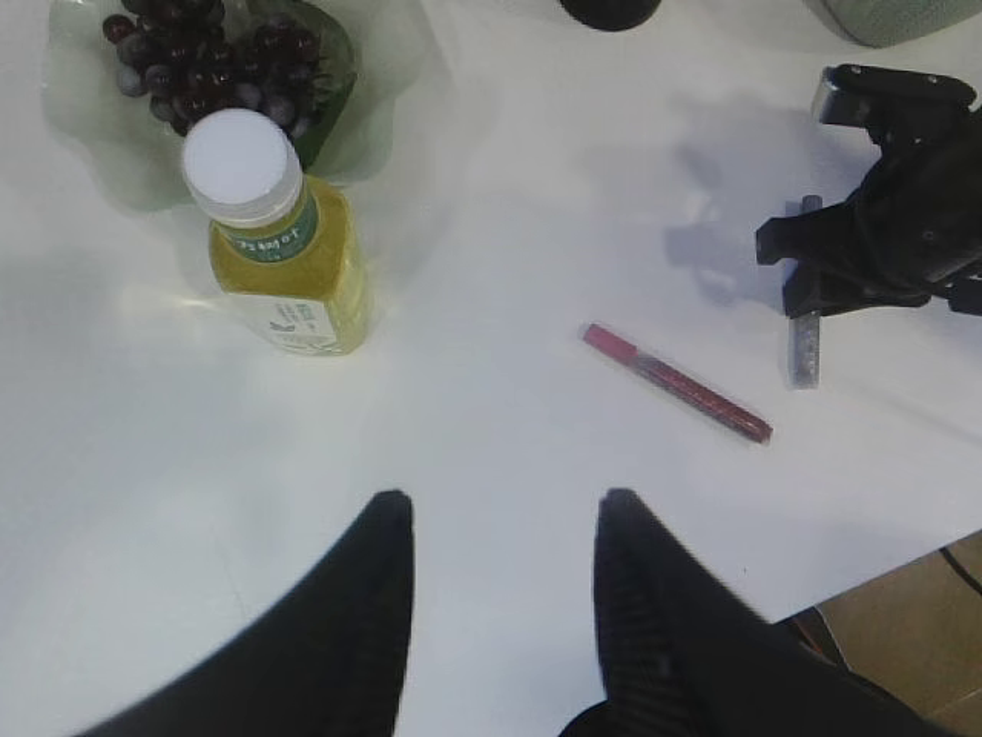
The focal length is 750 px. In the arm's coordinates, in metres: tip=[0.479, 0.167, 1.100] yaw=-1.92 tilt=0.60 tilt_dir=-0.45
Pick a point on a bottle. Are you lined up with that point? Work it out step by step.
Bottle: at (287, 267)
Spot straight below the gripper: (458, 523)
Offset right in the image ≈ -0.080 m
Offset up in the image ≈ 0.109 m
Image right, in the arm's axes = (cos(yaw), sin(yaw)) = (cos(-1.92), sin(-1.92)) = (-0.342, -0.940)
Image up, in the arm's axes = (-sin(yaw), cos(yaw)) = (0.940, -0.342)
Move = offset right × image right + offset up × image up = -0.080 × (-0.342, -0.940) + 0.109 × (0.940, -0.342) = (0.130, 0.038) m
Target = tip + move = (0.479, 0.167) + (0.130, 0.038) = (0.609, 0.205) m
Distance to move = √(0.130² + 0.038²) = 0.135 m
Lined up (within 0.02 m)? 0.135 ≥ 0.02, so no
